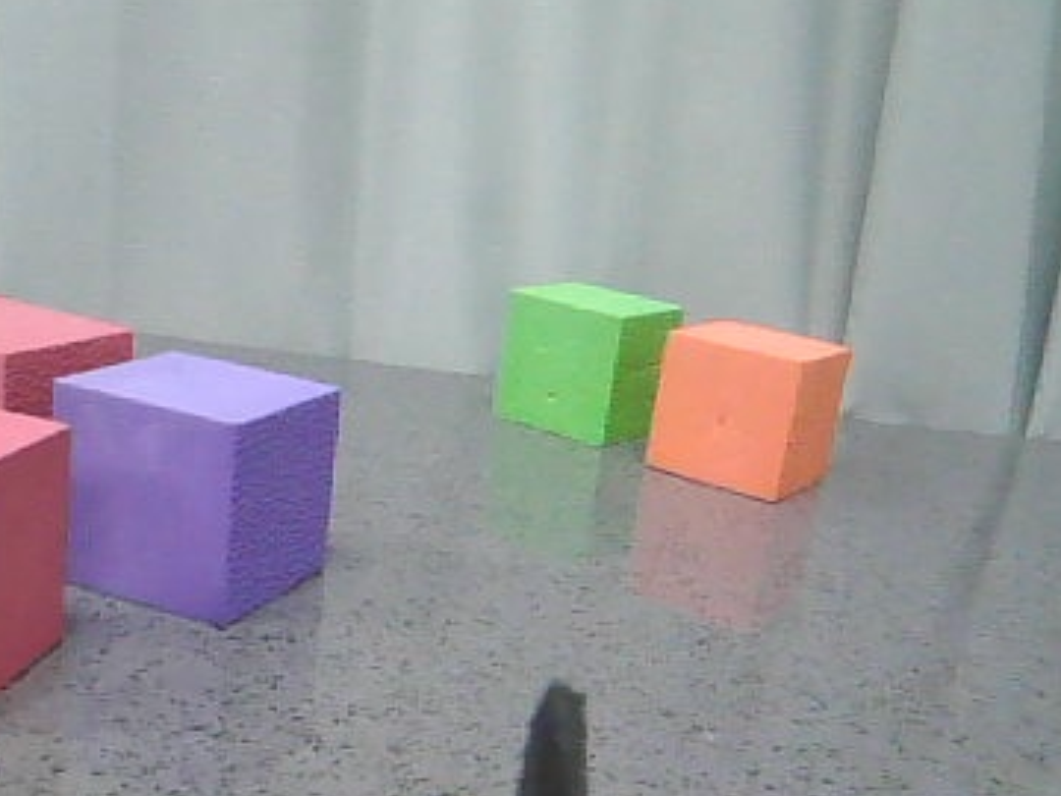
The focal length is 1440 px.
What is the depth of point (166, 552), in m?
0.410
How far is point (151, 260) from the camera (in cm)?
73.6
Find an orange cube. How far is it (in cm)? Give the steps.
Location: (750, 393)
Opposite edges: (657, 391), (836, 427)
Size in pixels = √((836 − 657)² + (427 − 391)²) = 183 px
Real size ≈ 8.1 cm
Distance from the camera = focal length × real size / size in pixels = 1440 × 8.1 / 183 = 63.7 cm
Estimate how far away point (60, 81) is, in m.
0.705
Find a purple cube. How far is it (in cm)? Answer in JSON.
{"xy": [201, 452], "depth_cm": 39.6}
